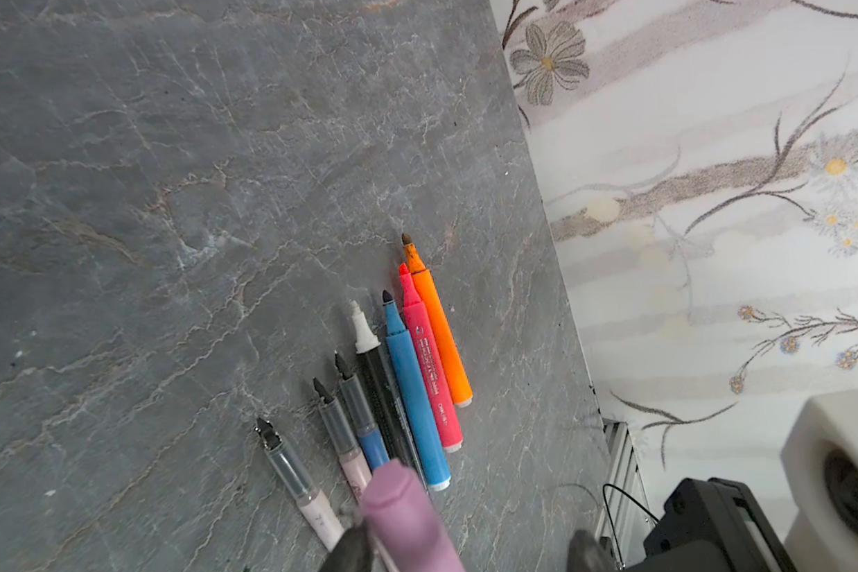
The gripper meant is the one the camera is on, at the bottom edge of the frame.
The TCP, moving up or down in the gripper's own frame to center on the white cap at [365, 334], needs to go 5.4 cm down.
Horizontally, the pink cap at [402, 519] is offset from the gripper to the left.
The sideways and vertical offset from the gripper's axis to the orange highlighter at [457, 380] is 0.6 cm left and 11.6 cm down.
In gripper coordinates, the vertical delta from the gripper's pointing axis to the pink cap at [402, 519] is 0.6 cm up.
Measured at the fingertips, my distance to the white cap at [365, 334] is 17.9 cm.
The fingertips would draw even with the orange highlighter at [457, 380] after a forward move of 20.1 cm.
